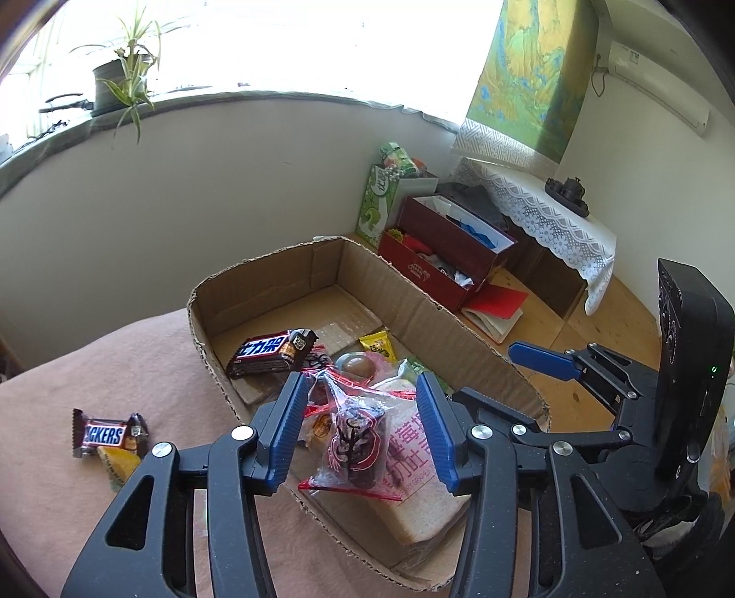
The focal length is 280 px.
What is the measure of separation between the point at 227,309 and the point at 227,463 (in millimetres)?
192

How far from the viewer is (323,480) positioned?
0.409 feet

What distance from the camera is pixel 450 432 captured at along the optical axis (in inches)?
3.05

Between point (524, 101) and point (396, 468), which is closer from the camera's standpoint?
point (396, 468)

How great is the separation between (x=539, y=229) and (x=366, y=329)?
873 mm

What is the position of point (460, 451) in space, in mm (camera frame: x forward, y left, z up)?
(71, -28, -42)

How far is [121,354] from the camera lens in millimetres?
188

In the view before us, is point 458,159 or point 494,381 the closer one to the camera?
point 494,381

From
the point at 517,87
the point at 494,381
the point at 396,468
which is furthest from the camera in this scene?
the point at 517,87

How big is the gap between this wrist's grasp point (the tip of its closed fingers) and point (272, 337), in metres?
0.094

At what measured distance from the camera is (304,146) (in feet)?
1.949

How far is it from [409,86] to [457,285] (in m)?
0.583

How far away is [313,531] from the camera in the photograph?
0.460ft

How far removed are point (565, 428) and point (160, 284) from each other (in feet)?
3.486

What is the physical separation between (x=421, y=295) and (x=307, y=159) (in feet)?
1.815

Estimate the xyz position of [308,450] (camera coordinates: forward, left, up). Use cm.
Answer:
(17.9, 3.9, -10.2)

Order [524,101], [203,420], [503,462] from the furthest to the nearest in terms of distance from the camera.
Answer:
[524,101]
[203,420]
[503,462]

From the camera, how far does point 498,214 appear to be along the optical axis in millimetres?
918

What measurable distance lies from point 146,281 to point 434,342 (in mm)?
658

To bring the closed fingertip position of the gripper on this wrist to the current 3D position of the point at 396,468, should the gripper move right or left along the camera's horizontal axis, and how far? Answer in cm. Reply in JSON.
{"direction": "right", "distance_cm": 2.0}

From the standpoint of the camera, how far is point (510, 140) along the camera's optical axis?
3.306ft

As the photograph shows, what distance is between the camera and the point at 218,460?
62 millimetres

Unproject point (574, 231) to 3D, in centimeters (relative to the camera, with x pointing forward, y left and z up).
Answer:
(71.0, -69.0, 24.2)

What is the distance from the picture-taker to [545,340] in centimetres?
73.2

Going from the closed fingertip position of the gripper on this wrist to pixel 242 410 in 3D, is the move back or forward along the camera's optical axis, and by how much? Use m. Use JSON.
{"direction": "forward", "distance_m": 0.035}

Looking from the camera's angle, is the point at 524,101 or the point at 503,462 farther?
the point at 524,101

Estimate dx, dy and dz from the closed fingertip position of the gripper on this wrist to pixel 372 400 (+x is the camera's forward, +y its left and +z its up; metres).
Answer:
(0.021, -0.006, -0.018)
